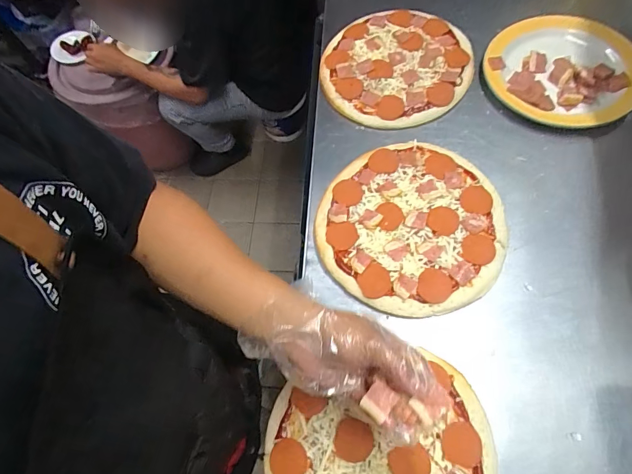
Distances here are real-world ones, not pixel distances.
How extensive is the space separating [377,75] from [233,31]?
894 millimetres

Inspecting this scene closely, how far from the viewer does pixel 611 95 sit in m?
0.64

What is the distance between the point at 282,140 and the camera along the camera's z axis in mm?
1762

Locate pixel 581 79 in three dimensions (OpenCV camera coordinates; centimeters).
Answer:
(44.8, -26.5, 66.0)

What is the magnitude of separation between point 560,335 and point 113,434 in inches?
19.97

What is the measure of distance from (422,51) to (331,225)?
380 mm

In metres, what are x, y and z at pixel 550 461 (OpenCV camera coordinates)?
(0.268, 0.257, 0.447)

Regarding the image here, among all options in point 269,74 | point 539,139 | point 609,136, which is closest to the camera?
point 539,139

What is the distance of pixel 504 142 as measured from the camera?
0.64 m

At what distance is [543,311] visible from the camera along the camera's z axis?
1.696ft

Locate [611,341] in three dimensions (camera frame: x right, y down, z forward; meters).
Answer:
(0.372, 0.131, 0.492)

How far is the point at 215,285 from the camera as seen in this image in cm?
37.4

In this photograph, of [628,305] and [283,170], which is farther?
[283,170]

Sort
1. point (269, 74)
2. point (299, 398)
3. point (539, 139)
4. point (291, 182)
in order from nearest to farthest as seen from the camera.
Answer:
1. point (299, 398)
2. point (539, 139)
3. point (269, 74)
4. point (291, 182)

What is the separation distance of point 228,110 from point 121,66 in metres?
0.35

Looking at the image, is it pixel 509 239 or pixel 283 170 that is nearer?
pixel 509 239

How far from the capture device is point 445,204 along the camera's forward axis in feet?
1.86

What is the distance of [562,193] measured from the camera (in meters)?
0.59

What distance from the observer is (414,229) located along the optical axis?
0.55 m

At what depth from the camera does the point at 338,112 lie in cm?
68.6

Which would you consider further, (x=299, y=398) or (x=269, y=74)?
(x=269, y=74)

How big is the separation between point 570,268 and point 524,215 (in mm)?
96

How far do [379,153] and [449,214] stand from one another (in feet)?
0.48
